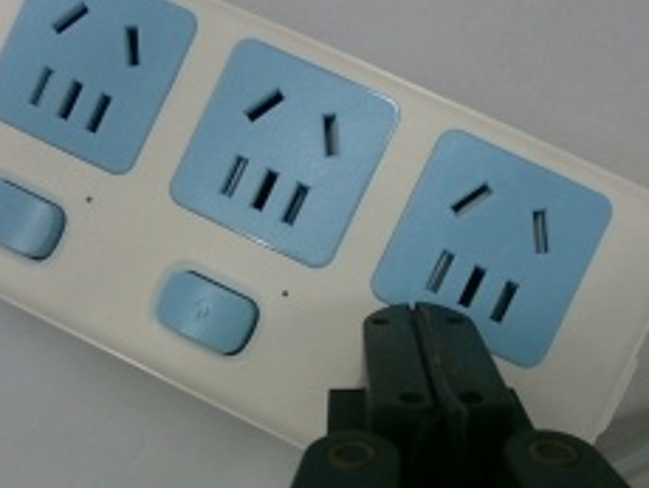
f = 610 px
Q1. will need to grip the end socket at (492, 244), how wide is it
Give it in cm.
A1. 3.3 cm

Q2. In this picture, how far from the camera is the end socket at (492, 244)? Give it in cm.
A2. It's about 11.0 cm away.

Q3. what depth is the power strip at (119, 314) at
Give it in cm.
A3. Roughly 11.5 cm.

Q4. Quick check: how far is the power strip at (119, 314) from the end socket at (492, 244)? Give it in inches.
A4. Around 2.8 in, point to point.

